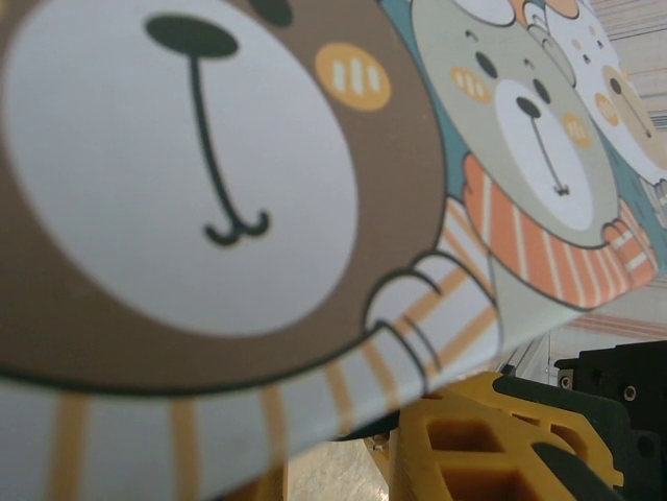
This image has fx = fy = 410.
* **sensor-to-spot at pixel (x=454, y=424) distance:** 2.7 inches
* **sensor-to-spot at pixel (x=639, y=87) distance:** 20.1 inches
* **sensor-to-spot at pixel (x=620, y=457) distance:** 4.5 inches
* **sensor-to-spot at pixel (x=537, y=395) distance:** 4.8 inches
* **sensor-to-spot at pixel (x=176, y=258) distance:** 1.8 inches
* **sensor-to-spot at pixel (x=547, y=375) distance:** 27.8 inches
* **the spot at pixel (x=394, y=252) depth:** 2.3 inches
